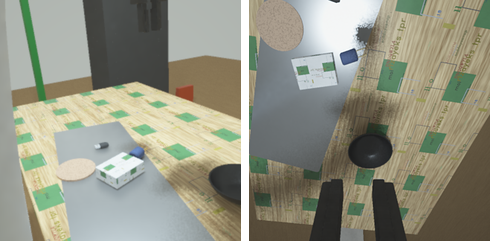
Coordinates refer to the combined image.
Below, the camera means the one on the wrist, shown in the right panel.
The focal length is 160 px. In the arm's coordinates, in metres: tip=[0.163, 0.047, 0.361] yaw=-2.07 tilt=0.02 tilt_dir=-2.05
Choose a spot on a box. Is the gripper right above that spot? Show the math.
Box: pixel (315, 71)
Where the gripper would land: (354, 78)
Offset right in the image ≈ -0.079 m
Offset up in the image ≈ 0.022 m
Image right, in the arm's axes = (cos(yaw), sin(yaw)) = (cos(-2.07), sin(-2.07)) = (-0.479, -0.878)
Image up, in the arm's axes = (-sin(yaw), cos(yaw)) = (0.878, -0.479)
Move = offset right × image right + offset up × image up = -0.079 × (-0.479, -0.878) + 0.022 × (0.878, -0.479) = (0.057, 0.059) m
New position = tip + move = (0.163, 0.047) + (0.057, 0.059) = (0.220, 0.106) m
Distance to move = √(0.057² + 0.059²) = 0.082 m
Lined up (within 0.02 m)? 0.082 ≥ 0.02, so no
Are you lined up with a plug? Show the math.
Plug: pixel (350, 56)
Where the gripper would land: (354, 78)
Offset right in the image ≈ -0.009 m
Offset up in the image ≈ 0.050 m
Image right, in the arm's axes = (cos(yaw), sin(yaw)) = (cos(-2.07), sin(-2.07)) = (-0.479, -0.878)
Image up, in the arm's axes = (-sin(yaw), cos(yaw)) = (0.878, -0.479)
Move = offset right × image right + offset up × image up = -0.009 × (-0.479, -0.878) + 0.050 × (0.878, -0.479) = (0.048, -0.016) m
New position = tip + move = (0.163, 0.047) + (0.048, -0.016) = (0.211, 0.031) m
Distance to move = √(0.048² + (-0.016)²) = 0.051 m
Lined up (within 0.02 m)? 0.051 ≥ 0.02, so no
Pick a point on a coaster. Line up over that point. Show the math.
Coaster: pixel (279, 24)
Where the gripper would land: (354, 78)
Offset right in the image ≈ -0.141 m
Offset up in the image ≈ 0.106 m
Image right, in the arm's axes = (cos(yaw), sin(yaw)) = (cos(-2.07), sin(-2.07)) = (-0.479, -0.878)
Image up, in the arm's axes = (-sin(yaw), cos(yaw)) = (0.878, -0.479)
Move = offset right × image right + offset up × image up = -0.141 × (-0.479, -0.878) + 0.106 × (0.878, -0.479) = (0.161, 0.073) m
New position = tip + move = (0.163, 0.047) + (0.161, 0.073) = (0.324, 0.120) m
Distance to move = √(0.161² + 0.073²) = 0.177 m
Lined up before moving (within 0.02 m)? 0.177 ≥ 0.02, so no
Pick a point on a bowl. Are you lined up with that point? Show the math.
Bowl: pixel (370, 151)
Where the gripper would land: (354, 78)
Offset right in the image ≈ 0.039 m
Offset up in the image ≈ -0.202 m
Image right, in the arm's axes = (cos(yaw), sin(yaw)) = (cos(-2.07), sin(-2.07)) = (-0.479, -0.878)
Image up, in the arm's axes = (-sin(yaw), cos(yaw)) = (0.878, -0.479)
Move = offset right × image right + offset up × image up = 0.039 × (-0.479, -0.878) + (-0.202) × (0.878, -0.479) = (-0.196, 0.063) m
New position = tip + move = (0.163, 0.047) + (-0.196, 0.063) = (-0.033, 0.110) m
Distance to move = √((-0.196)² + 0.063²) = 0.206 m
Lined up (within 0.02 m)? 0.206 ≥ 0.02, so no
